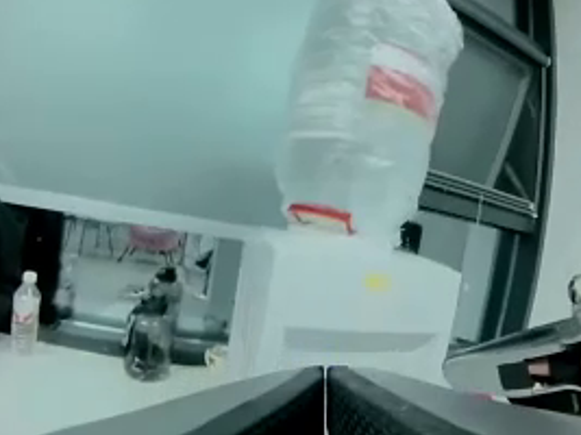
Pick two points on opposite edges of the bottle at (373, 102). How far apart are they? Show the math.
True span ≈ 25.1 cm
Edges: (295, 81), (436, 119)
Span in pixels = √((436 - 295)² + (119 - 81)²) = 146 px
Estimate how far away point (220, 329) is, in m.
1.097
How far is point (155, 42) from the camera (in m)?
0.956
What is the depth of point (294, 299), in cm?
41.5
